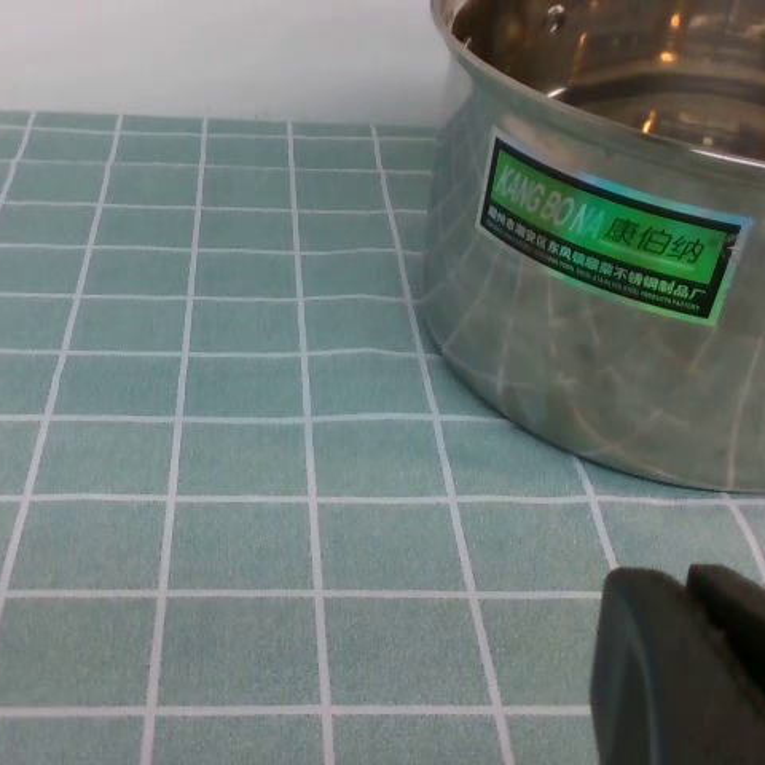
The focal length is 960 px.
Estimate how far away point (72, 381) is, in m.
0.387
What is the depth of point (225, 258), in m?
0.470
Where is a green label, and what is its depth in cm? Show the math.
Pixel: (609, 246)
Opposite edges: (485, 193), (726, 277)
Apparent span = sqrt((726 - 485)^2 + (277 - 193)^2) = 255 px
Real span ≈ 8.4 cm
Depth = focal length * real span / apparent span = 960 * 8.4 / 255 = 31.6 cm
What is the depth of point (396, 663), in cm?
29.0
